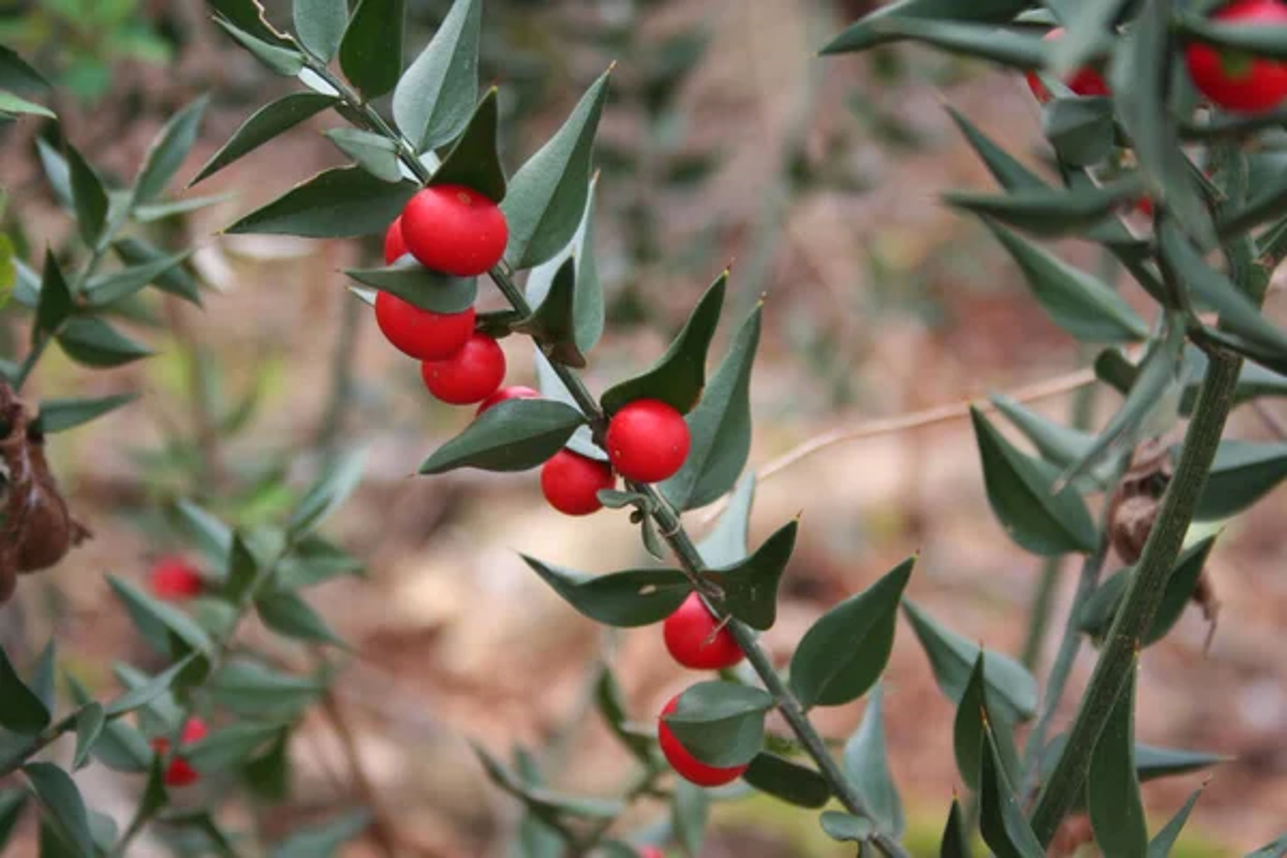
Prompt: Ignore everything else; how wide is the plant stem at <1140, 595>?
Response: 0.4 cm

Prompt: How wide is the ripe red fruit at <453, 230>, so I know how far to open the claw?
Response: 1.1 cm

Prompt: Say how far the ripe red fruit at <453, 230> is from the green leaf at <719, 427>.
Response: 5.3 cm

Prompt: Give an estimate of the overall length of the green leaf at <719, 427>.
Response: 2.6 cm

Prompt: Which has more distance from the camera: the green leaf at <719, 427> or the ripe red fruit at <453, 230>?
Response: The green leaf

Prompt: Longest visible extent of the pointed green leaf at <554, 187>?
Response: 2.3 cm

